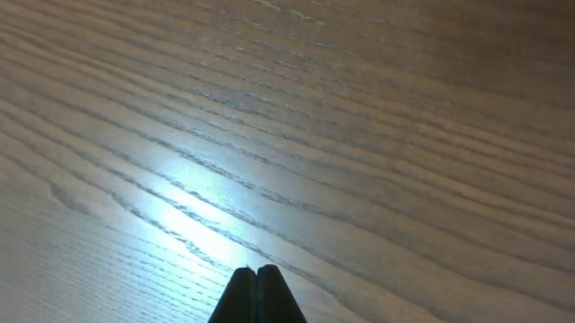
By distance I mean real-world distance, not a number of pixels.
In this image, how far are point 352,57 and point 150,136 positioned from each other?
110 mm

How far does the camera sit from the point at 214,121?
193 millimetres

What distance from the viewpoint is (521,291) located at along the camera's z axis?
0.187 m

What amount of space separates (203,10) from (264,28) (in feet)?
0.102

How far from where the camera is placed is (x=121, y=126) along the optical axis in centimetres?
20.3

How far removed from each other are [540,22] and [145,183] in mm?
194

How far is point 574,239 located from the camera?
0.177m

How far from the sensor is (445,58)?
16.6cm

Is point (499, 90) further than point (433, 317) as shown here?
No

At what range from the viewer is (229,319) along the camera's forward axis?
66 mm

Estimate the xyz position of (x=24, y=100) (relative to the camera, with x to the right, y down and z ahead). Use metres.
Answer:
(-0.152, -0.035, 0.211)

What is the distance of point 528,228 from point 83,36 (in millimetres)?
232

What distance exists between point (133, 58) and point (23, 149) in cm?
9.7

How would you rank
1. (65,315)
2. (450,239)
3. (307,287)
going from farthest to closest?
1. (65,315)
2. (307,287)
3. (450,239)

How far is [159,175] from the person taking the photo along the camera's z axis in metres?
0.207

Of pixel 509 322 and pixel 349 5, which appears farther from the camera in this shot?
pixel 509 322

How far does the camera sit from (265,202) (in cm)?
19.9

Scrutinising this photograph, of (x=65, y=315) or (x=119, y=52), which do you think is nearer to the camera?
(x=119, y=52)

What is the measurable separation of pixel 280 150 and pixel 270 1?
0.069 meters

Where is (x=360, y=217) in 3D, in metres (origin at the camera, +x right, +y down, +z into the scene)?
(0.035, 0.027, 0.192)

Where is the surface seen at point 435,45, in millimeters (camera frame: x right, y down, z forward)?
(61, -48, 166)

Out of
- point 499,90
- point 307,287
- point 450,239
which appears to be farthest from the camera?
point 307,287

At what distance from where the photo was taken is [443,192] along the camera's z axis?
7.15 inches
